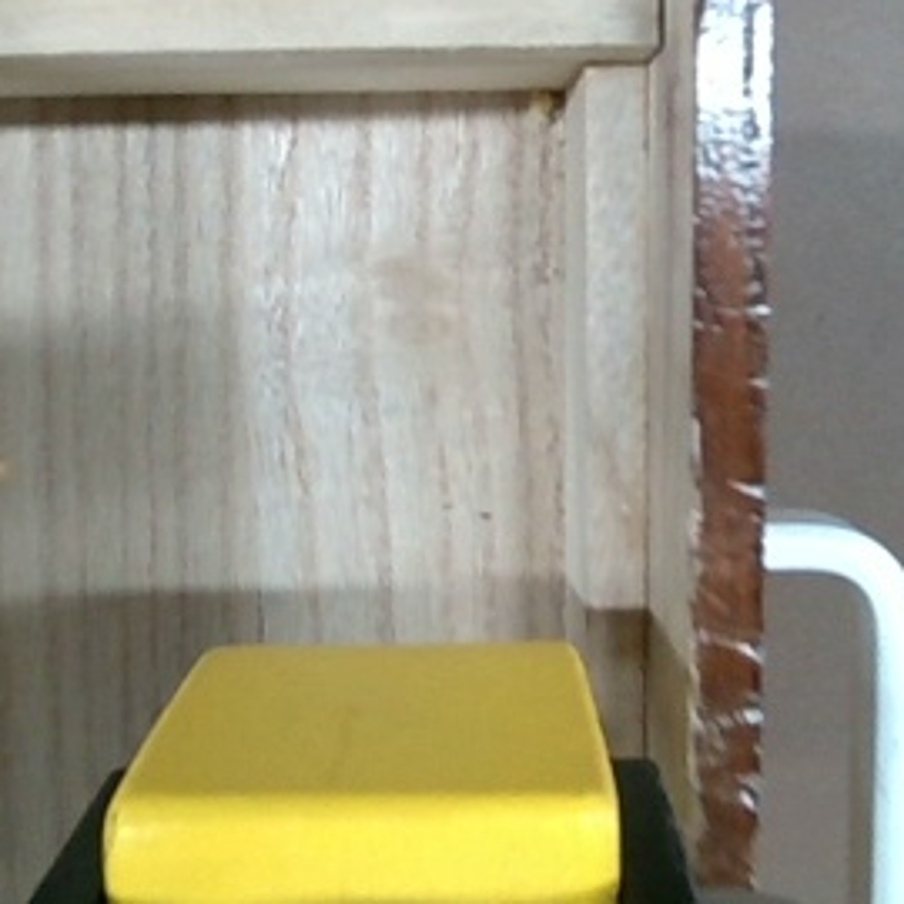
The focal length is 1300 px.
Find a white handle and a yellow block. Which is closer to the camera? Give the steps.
White handle: at (885, 701), depth ~ 20.0 cm
Yellow block: at (359, 878), depth ~ 12.4 cm
Comparison: 12.4 < 20.0
Closer to the camera: yellow block
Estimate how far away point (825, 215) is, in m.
0.336
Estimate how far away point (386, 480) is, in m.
0.187
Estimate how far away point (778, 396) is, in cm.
34.2
